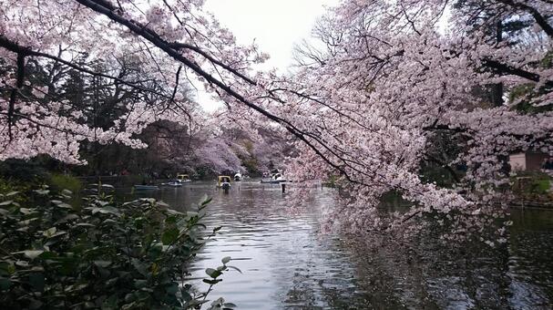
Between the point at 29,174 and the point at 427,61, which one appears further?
the point at 29,174

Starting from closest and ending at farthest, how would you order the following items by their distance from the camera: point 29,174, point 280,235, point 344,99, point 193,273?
1. point 344,99
2. point 193,273
3. point 280,235
4. point 29,174

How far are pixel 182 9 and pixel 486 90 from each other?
70.1ft

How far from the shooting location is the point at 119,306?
234cm

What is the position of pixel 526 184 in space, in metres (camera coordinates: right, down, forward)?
(10.69, 1.27, 18.73)

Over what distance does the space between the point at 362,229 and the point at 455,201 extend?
392cm

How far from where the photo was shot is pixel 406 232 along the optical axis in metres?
10.2

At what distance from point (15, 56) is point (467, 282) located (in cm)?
817

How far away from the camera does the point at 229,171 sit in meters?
55.4

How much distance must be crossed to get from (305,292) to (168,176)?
4406 cm

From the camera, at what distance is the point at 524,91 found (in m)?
14.0

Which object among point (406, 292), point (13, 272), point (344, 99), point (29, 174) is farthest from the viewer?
point (29, 174)

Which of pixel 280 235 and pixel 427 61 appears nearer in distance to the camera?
pixel 427 61

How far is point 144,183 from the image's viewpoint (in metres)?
34.9

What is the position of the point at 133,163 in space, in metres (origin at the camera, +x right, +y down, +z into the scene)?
(-11.31, 0.68, 34.59)

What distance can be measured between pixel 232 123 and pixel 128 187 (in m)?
27.6

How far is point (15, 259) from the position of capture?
2258mm

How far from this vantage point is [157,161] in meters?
36.5

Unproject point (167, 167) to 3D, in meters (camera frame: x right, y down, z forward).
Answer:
(-10.86, 1.22, 43.47)

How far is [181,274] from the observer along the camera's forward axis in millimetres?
2684

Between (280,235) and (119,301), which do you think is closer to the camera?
(119,301)

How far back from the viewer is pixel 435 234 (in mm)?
12609

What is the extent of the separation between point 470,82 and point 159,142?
31.0 m
